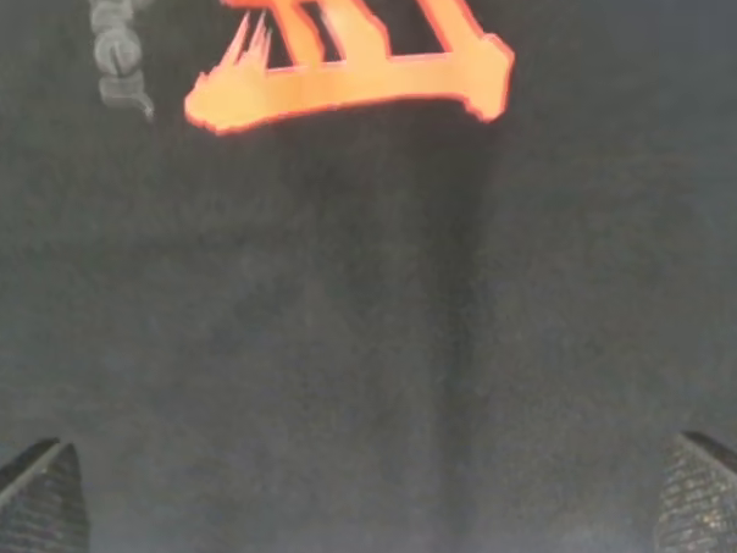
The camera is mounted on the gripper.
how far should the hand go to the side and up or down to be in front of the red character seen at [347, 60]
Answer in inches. left 0.1 / up 2.2
